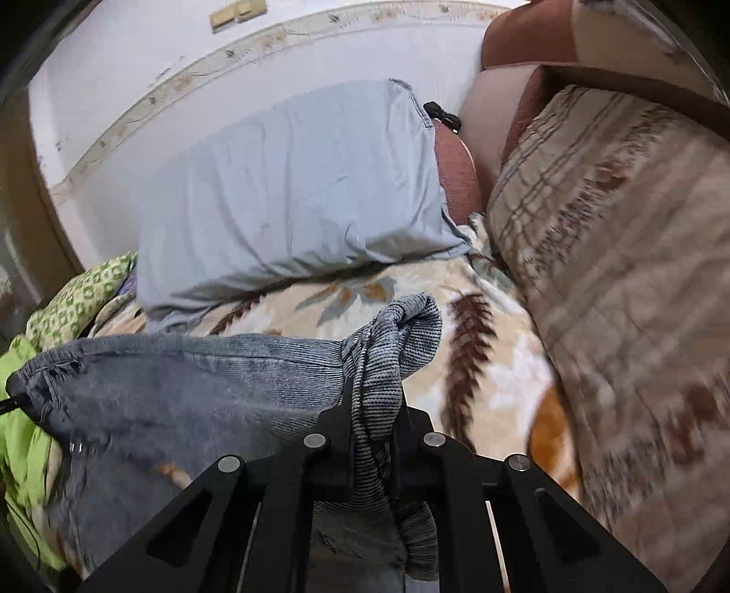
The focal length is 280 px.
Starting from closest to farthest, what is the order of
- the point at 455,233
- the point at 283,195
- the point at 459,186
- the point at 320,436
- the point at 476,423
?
the point at 320,436 → the point at 476,423 → the point at 283,195 → the point at 455,233 → the point at 459,186

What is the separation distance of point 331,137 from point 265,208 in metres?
0.160

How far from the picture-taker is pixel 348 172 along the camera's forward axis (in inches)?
15.27

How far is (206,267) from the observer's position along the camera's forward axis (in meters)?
0.408

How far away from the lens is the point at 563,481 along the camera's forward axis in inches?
6.58

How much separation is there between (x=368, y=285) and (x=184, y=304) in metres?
0.339

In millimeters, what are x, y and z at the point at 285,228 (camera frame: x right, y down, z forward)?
(-127, -127, 394)

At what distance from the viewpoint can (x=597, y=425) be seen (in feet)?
0.540

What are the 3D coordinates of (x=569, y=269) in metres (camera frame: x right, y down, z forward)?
(0.220, -0.048, 0.253)

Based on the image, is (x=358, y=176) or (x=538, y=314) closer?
(x=538, y=314)

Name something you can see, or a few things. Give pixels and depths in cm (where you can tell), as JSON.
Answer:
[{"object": "pale blue pillow", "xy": [292, 192], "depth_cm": 39.3}, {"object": "fabric", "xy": [393, 338]}, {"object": "checked beige quilt", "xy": [630, 274]}]

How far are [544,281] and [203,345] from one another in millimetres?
356

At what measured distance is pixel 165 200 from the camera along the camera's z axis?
0.428 m

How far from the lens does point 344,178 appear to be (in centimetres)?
38.8

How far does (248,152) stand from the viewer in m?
0.407

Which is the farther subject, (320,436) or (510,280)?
(510,280)

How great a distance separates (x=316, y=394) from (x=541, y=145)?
17.87 inches

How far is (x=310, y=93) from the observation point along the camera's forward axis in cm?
40.4
